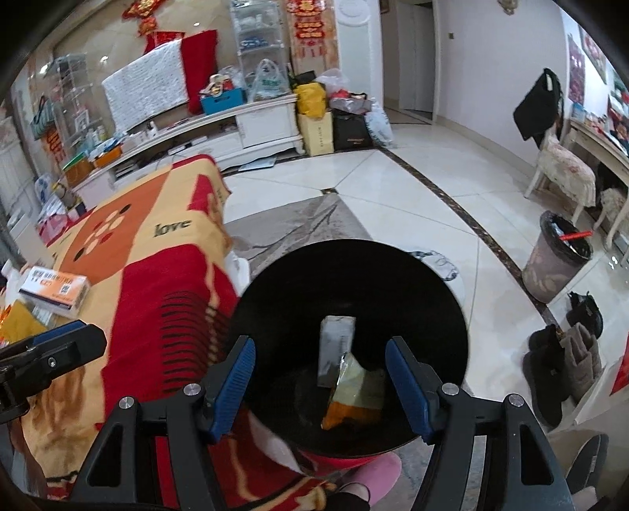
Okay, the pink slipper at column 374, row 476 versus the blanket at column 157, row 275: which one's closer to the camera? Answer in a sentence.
Between the blanket at column 157, row 275 and the pink slipper at column 374, row 476, the nearer to the camera turns out to be the blanket.

